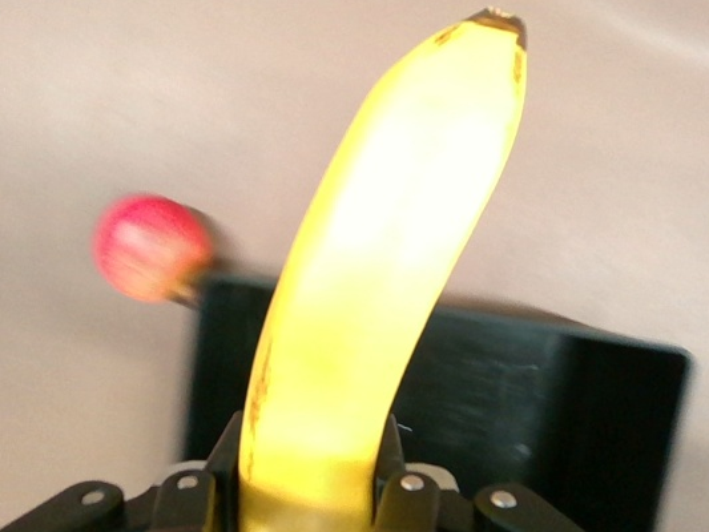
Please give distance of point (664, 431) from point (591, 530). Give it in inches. 4.2 inches
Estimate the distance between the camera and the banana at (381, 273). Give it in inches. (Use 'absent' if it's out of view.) 4.4 inches
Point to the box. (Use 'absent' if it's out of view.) (554, 419)
